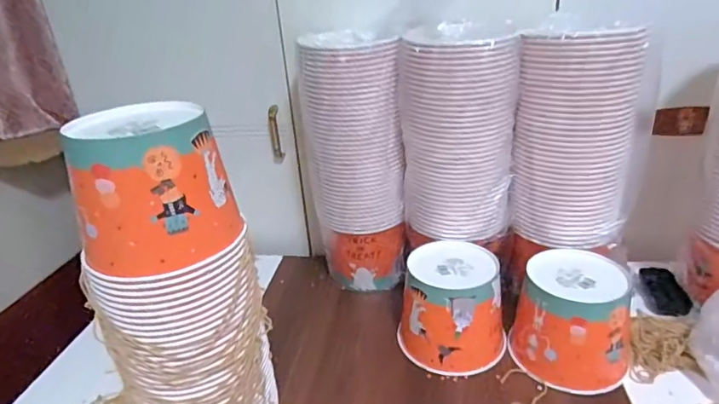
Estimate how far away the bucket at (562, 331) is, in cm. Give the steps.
Edge pixels: (571, 248), (572, 394)
Physical span ~ 19.9 cm
Span in the image = sqrt((572 - 571)**2 + (394 - 248)**2) = 146 px
Focal length ~ 480 px
Distance from the camera = focal length * physical span / span in the image = 480 * 19.9 / 146 = 65.4 cm
